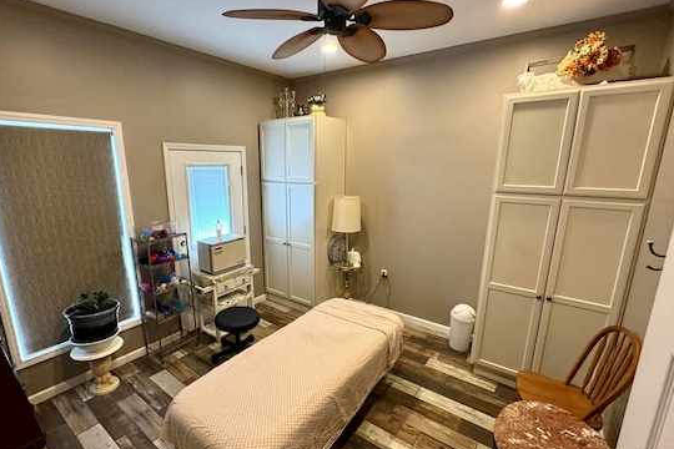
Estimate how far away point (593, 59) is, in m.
1.872
